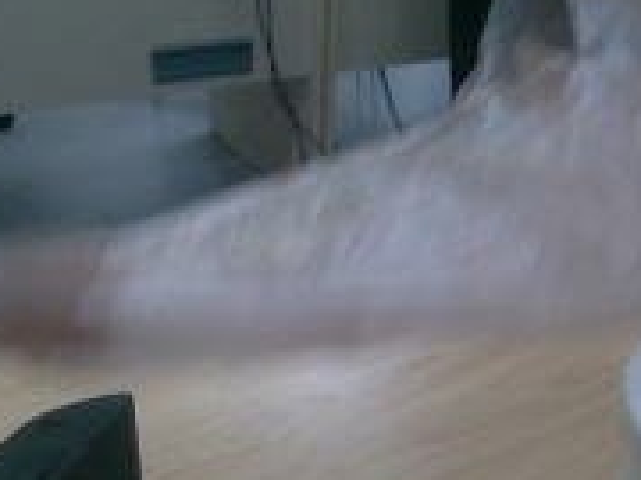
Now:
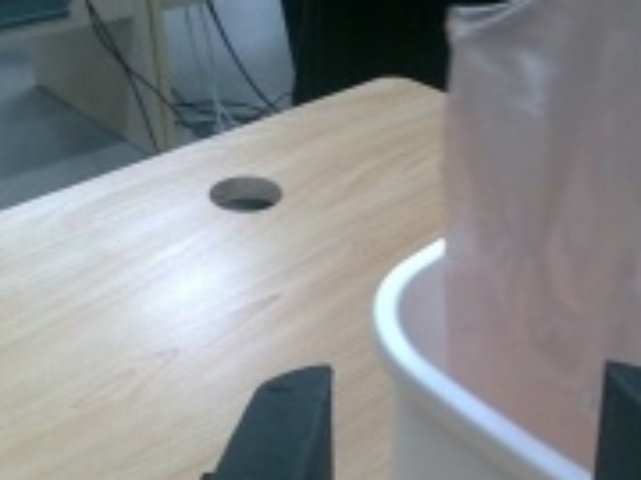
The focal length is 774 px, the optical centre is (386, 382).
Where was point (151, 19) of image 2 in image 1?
[325, 80]
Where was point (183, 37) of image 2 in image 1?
[351, 98]
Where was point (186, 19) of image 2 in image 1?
[357, 82]
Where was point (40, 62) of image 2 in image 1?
[217, 111]
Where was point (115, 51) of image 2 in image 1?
[288, 106]
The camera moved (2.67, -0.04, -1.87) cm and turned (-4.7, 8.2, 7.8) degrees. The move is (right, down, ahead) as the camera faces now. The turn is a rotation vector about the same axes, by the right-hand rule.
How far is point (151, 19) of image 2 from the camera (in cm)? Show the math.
Same point in image 1: (325, 80)
Lens distortion: small
Without the rotation = (325, 80) rotated by (4.7, -8.2, -7.8) degrees = (159, 15)
Shift in x = 159 − 151 = 8 px, too small to triangulate
Depth ≈ 152.8 cm
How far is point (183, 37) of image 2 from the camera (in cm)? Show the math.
Same point in image 1: (351, 98)
Lens distortion: small
Without the rotation = (351, 98) rotated by (4.7, -8.2, -7.8) degrees = (190, 32)
Shift in x = 190 − 183 = 7 px, too small to triangulate
Depth ≈ 180.5 cm
